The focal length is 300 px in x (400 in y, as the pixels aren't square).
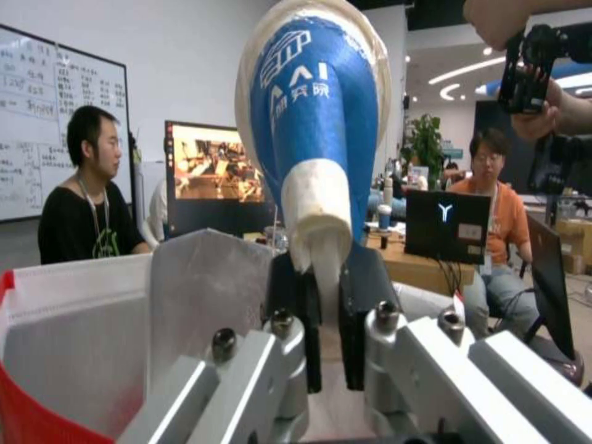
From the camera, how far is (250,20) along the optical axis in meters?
4.057

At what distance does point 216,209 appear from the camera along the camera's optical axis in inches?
52.19

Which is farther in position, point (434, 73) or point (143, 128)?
point (434, 73)

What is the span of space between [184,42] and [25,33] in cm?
146.1

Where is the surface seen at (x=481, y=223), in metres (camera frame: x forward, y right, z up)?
(1.283, 0.805, 0.017)

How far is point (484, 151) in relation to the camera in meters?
1.904

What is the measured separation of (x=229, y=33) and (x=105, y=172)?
269.7cm

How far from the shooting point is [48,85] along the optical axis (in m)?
1.969

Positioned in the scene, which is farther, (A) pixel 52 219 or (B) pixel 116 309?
(A) pixel 52 219

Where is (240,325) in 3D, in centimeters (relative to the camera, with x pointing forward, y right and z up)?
(35.2, -6.4, -8.5)

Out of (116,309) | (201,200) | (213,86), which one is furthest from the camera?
(213,86)

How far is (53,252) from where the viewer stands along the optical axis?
140.0cm

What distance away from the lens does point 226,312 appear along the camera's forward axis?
0.362 metres

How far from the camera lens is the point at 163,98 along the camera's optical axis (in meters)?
2.908

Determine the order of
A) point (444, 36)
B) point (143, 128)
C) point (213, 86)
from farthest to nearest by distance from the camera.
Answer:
point (444, 36), point (213, 86), point (143, 128)

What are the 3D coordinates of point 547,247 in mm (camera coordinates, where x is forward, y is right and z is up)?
(1216, 1034, -56)

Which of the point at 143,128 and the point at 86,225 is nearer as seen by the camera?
the point at 86,225

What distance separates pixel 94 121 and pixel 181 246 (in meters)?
1.461

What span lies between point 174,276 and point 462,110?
6.063m

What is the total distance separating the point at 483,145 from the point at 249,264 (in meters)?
2.051

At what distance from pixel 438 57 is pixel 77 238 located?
222.04 inches

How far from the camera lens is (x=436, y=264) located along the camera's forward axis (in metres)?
1.326

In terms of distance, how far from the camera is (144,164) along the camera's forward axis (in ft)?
8.856
